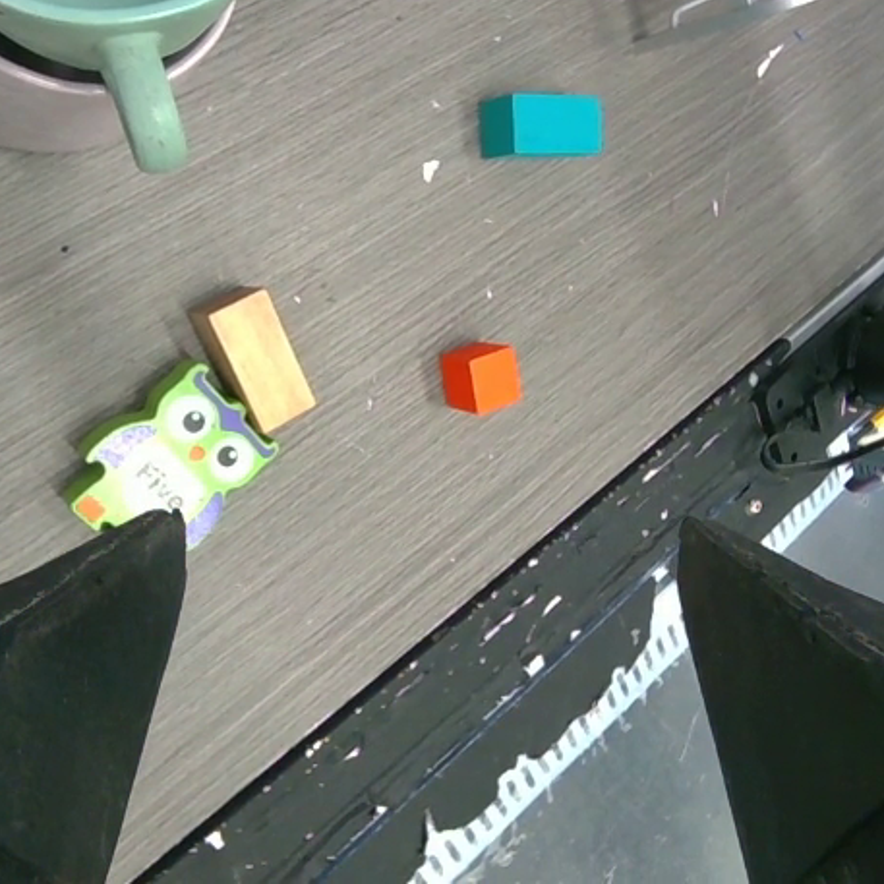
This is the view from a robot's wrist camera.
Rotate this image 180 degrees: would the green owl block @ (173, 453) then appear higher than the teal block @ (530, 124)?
Yes
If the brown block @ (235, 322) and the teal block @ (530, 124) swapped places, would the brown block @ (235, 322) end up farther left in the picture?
No
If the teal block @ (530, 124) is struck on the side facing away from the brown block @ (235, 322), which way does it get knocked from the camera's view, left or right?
Left
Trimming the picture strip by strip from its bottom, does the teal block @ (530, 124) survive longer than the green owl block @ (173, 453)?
Yes
